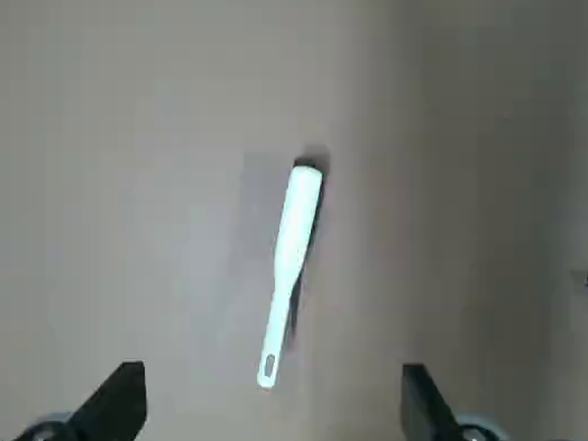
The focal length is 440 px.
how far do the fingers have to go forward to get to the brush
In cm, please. around 40.5 centimeters
